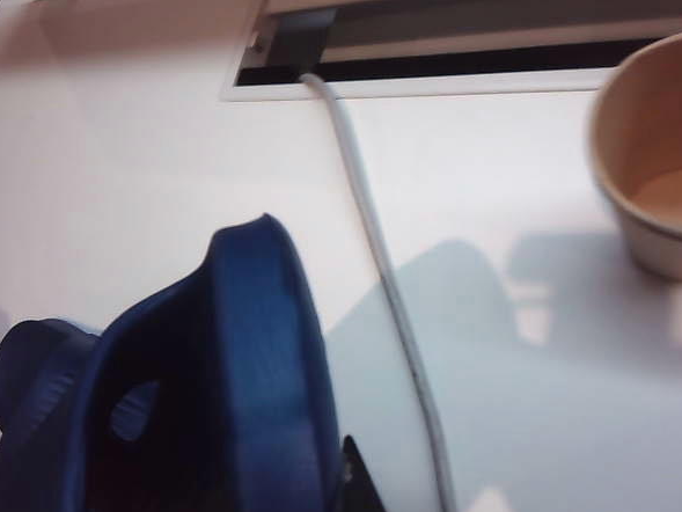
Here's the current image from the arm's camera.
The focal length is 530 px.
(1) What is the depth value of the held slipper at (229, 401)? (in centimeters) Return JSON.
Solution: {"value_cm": 8.4}
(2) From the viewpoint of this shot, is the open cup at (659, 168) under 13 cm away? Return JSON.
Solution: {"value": false}
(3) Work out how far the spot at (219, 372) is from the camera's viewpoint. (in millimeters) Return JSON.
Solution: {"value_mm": 87}
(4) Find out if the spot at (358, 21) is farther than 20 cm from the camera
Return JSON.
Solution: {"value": true}
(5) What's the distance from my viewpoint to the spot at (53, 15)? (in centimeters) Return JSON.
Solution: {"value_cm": 66.0}
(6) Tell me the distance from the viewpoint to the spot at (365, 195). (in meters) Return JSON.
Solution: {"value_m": 0.352}
